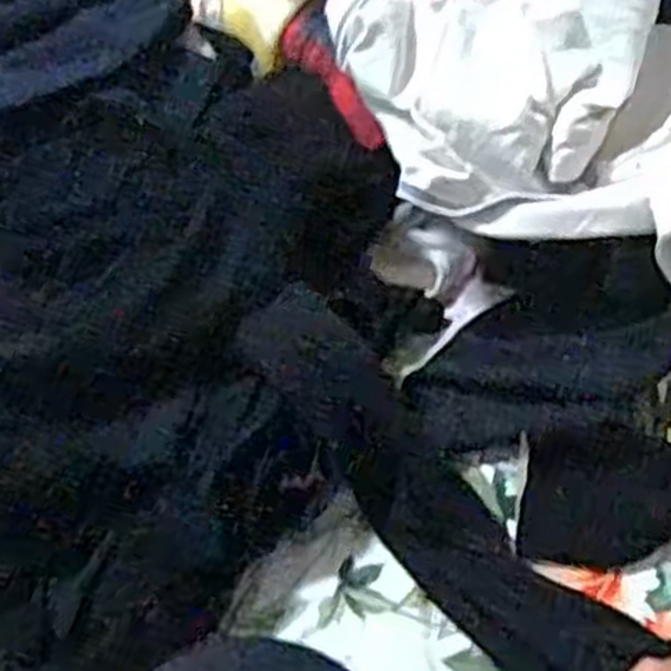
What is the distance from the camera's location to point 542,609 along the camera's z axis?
2.091 feet

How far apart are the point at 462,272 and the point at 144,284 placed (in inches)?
9.61

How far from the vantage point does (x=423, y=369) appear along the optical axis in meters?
0.723

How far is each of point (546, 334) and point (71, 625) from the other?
358mm

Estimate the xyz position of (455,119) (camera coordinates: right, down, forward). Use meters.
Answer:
(0.080, -0.144, 0.652)

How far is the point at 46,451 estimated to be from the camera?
2.196ft

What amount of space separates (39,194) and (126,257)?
0.074 m

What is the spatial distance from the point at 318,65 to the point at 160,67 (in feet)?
0.400

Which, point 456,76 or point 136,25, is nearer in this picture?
point 456,76

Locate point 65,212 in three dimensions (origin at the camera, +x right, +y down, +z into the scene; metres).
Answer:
(-0.180, -0.084, 0.685)

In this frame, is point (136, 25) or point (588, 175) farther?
point (136, 25)

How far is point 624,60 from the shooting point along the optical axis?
2.107 ft

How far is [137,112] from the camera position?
2.403 ft

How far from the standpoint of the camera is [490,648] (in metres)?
0.629

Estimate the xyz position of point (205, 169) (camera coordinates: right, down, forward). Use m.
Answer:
(-0.091, -0.118, 0.707)

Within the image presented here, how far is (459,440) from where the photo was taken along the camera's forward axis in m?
0.698

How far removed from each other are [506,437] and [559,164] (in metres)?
0.190

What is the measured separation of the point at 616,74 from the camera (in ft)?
2.125

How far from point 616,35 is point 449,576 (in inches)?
14.42

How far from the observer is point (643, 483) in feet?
2.188

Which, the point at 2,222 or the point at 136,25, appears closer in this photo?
the point at 2,222
